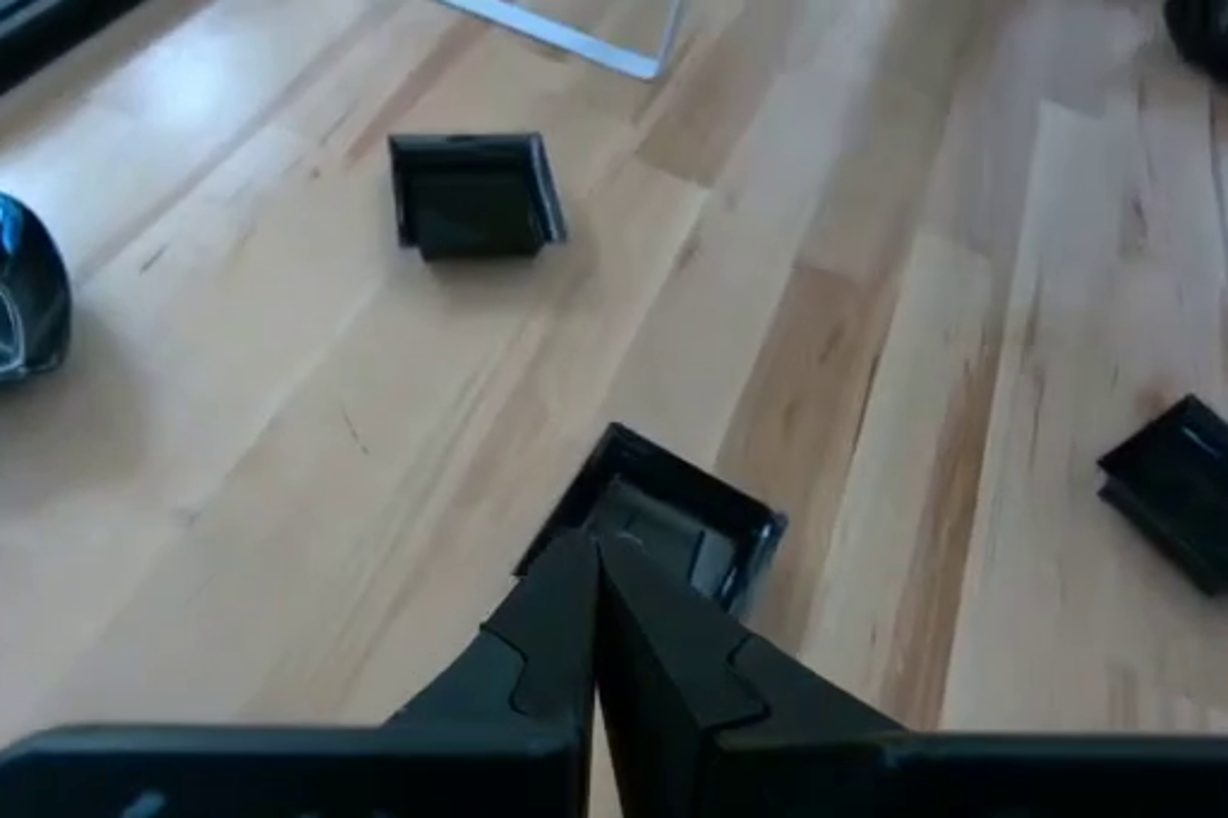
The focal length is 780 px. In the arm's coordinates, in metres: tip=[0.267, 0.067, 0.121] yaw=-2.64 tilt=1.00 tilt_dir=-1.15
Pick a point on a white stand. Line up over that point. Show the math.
White stand: pixel (636, 63)
Going straight down, the gripper lands at: (516, 781)
Offset right in the picture ≈ 0.052 m
Offset up in the picture ≈ 0.322 m
Picture right, in the arm's axes = (cos(yaw), sin(yaw)) = (cos(-2.64), sin(-2.64)) = (-0.877, -0.481)
Picture up, in the arm's axes = (-sin(yaw), cos(yaw)) = (0.481, -0.877)
Move = offset right × picture right + offset up × picture up = 0.052 × (-0.877, -0.481) + 0.322 × (0.481, -0.877) = (0.109, -0.307) m
Target = tip + move = (0.267, 0.067) + (0.109, -0.307) = (0.376, -0.240) m
Length of the move = √(0.109² + (-0.307)²) = 0.326 m
Lined up before the move (within 0.02 m)? 0.326 ≥ 0.02, so no
